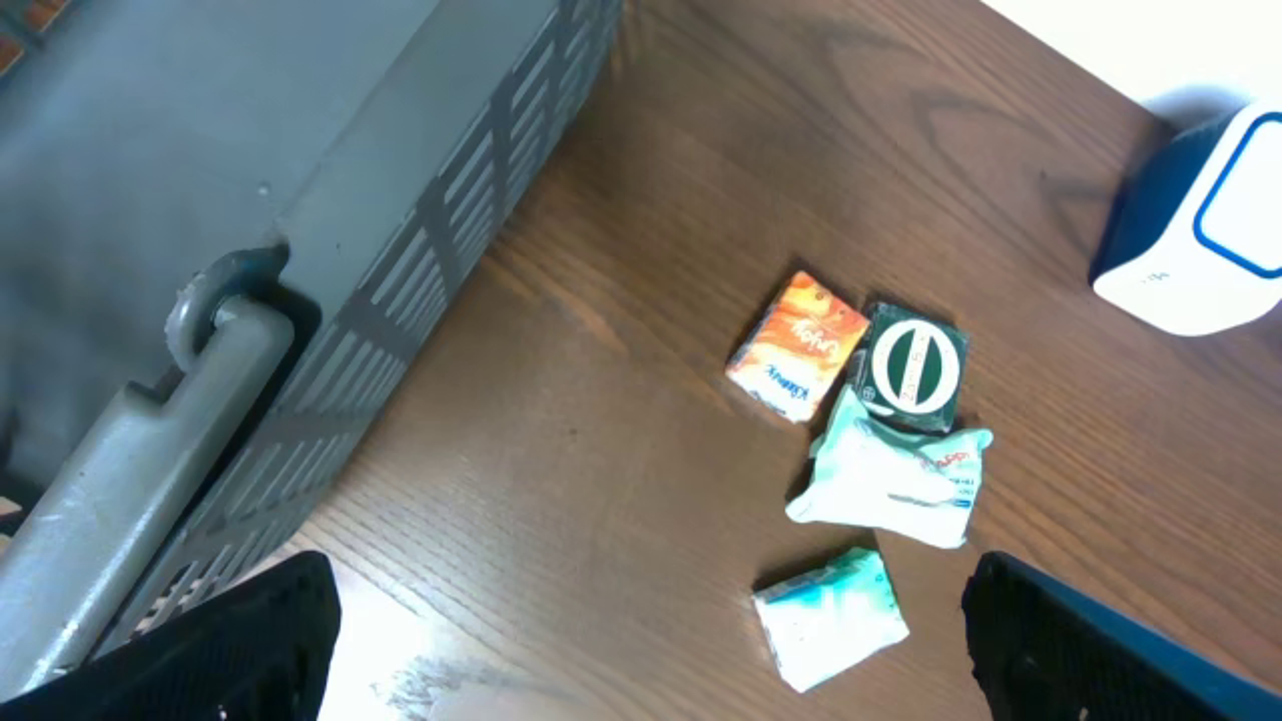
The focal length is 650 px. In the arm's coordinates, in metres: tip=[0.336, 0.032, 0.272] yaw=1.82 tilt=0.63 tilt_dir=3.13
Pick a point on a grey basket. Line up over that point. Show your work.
Grey basket: at (385, 197)
Going straight down, the gripper lands at: (549, 494)
Error right in the picture ≈ -0.041 m
Error up in the picture ≈ 0.062 m
Picture right, in the arm's axes = (cos(yaw), sin(yaw)) = (cos(1.82), sin(1.82)) = (-0.247, 0.969)
Picture up, in the arm's axes = (-sin(yaw), cos(yaw)) = (-0.969, -0.247)
Move = error right * picture right + error up * picture up = -0.041 * (-0.247, 0.969) + 0.062 * (-0.969, -0.247) = (-0.050, -0.055) m
Target = tip + move = (0.336, 0.032) + (-0.050, -0.055) = (0.286, -0.023) m
Distance to move = sqrt((-0.050)^2 + (-0.055)^2) = 0.074 m
Lined up before the move (within 0.02 m)? 0.074 >= 0.02, so no
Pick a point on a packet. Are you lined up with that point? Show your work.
Packet: at (896, 479)
Going straight down, the gripper lands at: (549, 494)
Error right in the picture ≈ 0.191 m
Error up in the picture ≈ 0.010 m
Picture right, in the arm's axes = (cos(yaw), sin(yaw)) = (cos(1.82), sin(1.82)) = (-0.247, 0.969)
Picture up, in the arm's axes = (-sin(yaw), cos(yaw)) = (-0.969, -0.247)
Move = error right * picture right + error up * picture up = 0.191 * (-0.247, 0.969) + 0.010 * (-0.969, -0.247) = (-0.057, 0.183) m
Target = tip + move = (0.336, 0.032) + (-0.057, 0.183) = (0.279, 0.215) m
Distance to move = sqrt((-0.057)^2 + 0.183^2) = 0.192 m
Lined up (within 0.02 m)? 0.192 >= 0.02, so no
